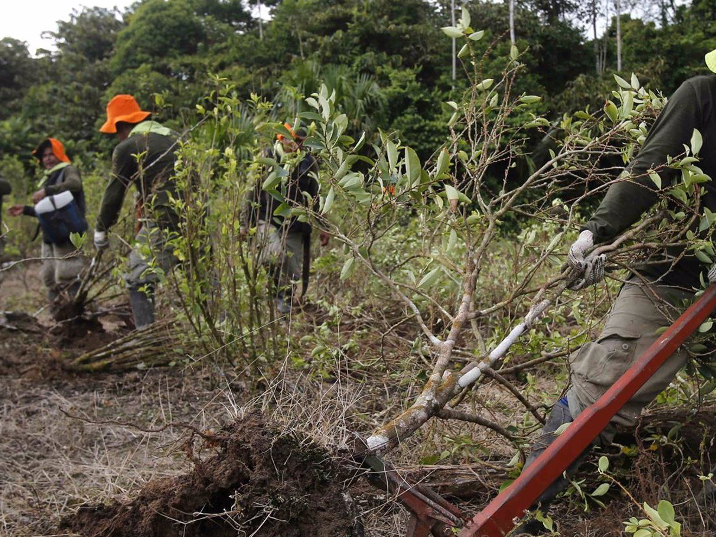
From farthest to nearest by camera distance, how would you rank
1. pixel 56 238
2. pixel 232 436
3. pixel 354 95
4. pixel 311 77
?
pixel 354 95, pixel 311 77, pixel 56 238, pixel 232 436

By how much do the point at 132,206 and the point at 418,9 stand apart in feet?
65.0

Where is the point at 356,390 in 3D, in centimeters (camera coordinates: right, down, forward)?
(0, 44, 254)

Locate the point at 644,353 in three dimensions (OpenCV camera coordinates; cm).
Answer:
(91, 27, 217)

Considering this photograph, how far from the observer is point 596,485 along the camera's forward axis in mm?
2692

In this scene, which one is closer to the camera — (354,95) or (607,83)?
(354,95)

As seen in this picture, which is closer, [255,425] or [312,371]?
[255,425]

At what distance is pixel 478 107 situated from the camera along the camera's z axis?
292 centimetres

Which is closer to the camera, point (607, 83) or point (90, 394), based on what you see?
point (90, 394)

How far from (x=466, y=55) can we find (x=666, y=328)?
3.91ft

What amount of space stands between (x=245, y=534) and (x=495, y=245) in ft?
15.9

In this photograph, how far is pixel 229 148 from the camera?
12.9 ft

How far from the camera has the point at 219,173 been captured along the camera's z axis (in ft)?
15.0

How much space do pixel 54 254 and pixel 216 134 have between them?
3.21 meters

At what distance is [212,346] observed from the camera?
14.0 ft

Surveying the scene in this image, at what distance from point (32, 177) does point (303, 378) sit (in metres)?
16.0

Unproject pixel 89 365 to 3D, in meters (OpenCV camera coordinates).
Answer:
(-1.82, 0.66, 4.92)

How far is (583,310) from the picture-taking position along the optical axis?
3373 mm

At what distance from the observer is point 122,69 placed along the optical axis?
2981 cm

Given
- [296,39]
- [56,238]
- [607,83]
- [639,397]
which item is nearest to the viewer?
[639,397]

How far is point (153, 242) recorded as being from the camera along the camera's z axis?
179 inches

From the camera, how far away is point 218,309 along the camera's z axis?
4.25 m

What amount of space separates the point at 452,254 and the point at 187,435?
1.26 m
